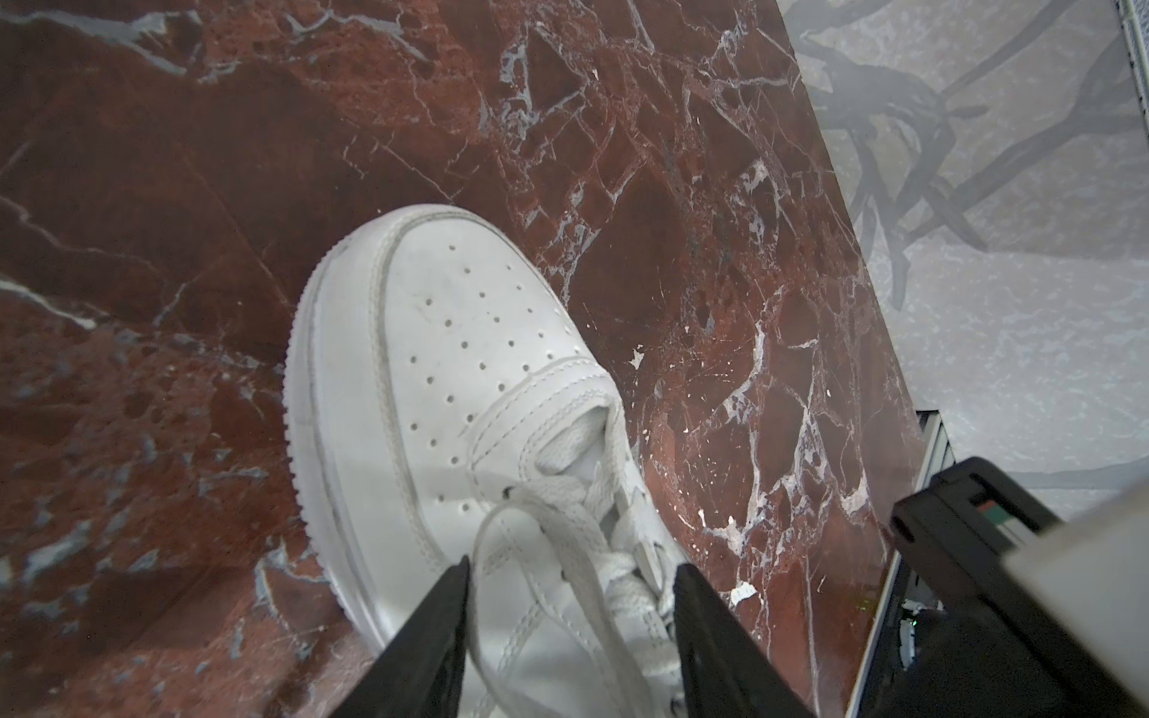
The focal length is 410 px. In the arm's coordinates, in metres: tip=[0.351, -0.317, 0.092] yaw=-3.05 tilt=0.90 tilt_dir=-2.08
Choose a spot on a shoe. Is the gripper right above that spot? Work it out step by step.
Shoe: at (461, 450)
Going straight down, the gripper lands at: (539, 578)
Offset right in the picture ≈ -0.019 m
Offset up in the picture ≈ 0.031 m
Picture right, in the arm's axes = (cos(yaw), sin(yaw)) = (cos(-3.05), sin(-3.05)) = (-0.996, -0.091)
Picture up, in the arm's axes = (-sin(yaw), cos(yaw)) = (0.091, -0.996)
Move = offset right × picture right + offset up × picture up = -0.019 × (-0.996, -0.091) + 0.031 × (0.091, -0.996) = (0.022, -0.029) m
Goal = tip + move = (0.351, -0.317) + (0.022, -0.029) = (0.373, -0.346) m
Length of the move = √(0.022² + (-0.029)²) = 0.036 m
Lined up (within 0.02 m)? 0.036 ≥ 0.02, so no
